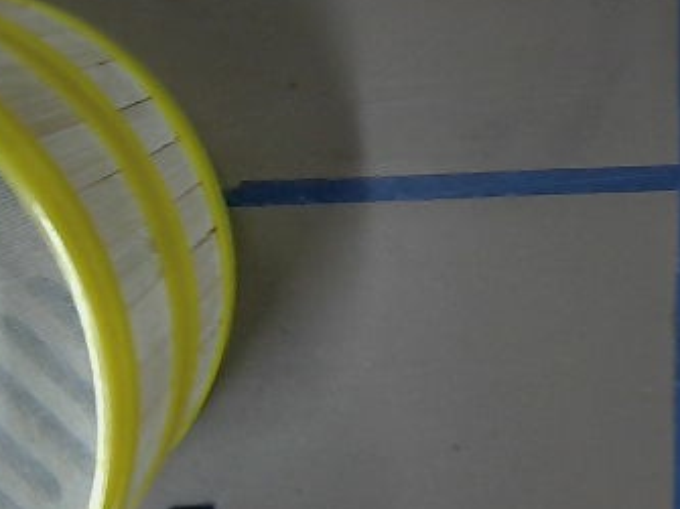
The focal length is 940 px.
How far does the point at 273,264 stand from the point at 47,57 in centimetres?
12.0

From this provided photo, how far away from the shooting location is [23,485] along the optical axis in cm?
30.8

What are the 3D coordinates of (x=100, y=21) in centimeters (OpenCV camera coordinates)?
(-9.0, -8.8, 35.8)

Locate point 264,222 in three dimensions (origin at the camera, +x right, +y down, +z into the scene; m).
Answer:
(-0.029, -0.013, 0.372)

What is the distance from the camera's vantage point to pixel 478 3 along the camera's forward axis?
1.115 ft

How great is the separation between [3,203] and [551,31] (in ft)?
0.643

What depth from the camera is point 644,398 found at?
0.374 metres

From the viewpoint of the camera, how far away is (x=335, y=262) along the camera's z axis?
37.3 cm

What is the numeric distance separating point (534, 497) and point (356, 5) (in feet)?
0.695

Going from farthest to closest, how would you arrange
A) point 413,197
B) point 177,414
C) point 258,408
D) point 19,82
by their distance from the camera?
point 258,408, point 413,197, point 177,414, point 19,82

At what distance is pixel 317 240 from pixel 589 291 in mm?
108

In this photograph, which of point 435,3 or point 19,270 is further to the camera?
point 435,3

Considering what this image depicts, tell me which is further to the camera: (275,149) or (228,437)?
(228,437)

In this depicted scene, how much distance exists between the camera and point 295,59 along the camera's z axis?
353 mm

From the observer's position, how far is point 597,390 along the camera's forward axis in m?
0.375

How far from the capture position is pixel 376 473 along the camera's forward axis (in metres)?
0.396

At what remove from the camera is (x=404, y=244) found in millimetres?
368

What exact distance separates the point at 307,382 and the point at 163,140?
0.386 ft

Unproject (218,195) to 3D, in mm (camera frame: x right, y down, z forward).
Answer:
(-46, -22, 361)

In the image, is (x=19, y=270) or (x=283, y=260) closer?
(x=19, y=270)

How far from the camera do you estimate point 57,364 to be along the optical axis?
0.295 metres

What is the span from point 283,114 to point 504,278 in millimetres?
107

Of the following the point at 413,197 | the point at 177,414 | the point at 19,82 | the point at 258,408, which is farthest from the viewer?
the point at 258,408
